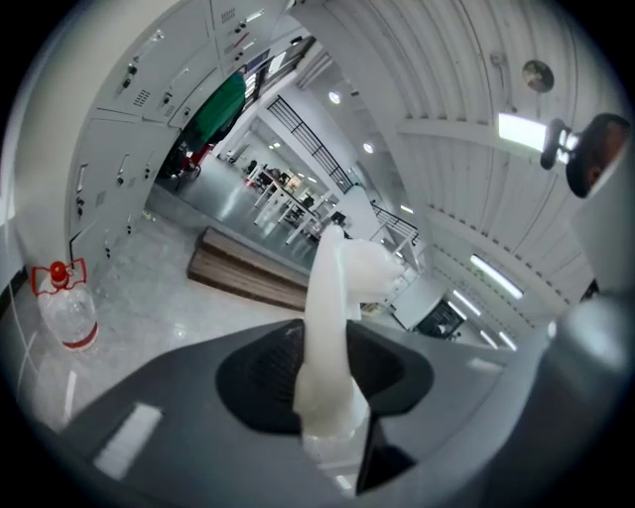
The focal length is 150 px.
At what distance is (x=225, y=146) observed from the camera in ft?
13.464

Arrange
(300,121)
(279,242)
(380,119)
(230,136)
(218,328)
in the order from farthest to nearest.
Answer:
(300,121) > (230,136) > (279,242) > (380,119) > (218,328)

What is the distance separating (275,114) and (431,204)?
626.6cm

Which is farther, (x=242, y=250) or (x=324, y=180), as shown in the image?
(x=324, y=180)

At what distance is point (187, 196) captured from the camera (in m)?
1.243

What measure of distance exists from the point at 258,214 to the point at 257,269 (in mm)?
1526

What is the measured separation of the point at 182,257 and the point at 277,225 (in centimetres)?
222.8

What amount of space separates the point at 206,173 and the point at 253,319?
8.897ft

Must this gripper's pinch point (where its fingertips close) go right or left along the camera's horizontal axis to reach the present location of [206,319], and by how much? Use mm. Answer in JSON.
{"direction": "left", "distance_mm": 782}

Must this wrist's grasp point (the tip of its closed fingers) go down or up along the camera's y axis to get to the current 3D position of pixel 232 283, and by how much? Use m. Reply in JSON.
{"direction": "down", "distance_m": 0.249}

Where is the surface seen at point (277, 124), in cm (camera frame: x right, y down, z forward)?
(-158.4, -500.0, 486.7)

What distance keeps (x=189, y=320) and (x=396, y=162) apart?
9.857 feet

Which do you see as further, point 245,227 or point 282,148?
point 282,148

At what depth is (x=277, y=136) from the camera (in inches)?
208.05

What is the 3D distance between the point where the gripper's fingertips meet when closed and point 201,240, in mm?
1565

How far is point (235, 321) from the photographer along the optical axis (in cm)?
103.6

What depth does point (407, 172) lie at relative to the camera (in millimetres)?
2009

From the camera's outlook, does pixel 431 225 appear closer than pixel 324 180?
Yes

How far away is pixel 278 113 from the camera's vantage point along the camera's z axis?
15.165ft

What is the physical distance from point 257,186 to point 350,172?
16.022 ft

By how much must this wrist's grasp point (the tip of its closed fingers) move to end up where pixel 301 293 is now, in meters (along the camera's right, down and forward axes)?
(-0.225, 0.546, 1.881)

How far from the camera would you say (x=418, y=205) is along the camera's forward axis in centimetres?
255.2

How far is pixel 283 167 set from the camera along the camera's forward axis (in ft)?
20.976

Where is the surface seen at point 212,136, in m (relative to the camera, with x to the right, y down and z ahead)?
(-1.132, -1.231, 1.201)

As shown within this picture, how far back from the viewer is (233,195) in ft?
8.015

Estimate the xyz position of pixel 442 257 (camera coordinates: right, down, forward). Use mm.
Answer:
(3763, 245, 3749)

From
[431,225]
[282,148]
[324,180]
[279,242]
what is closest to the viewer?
[279,242]
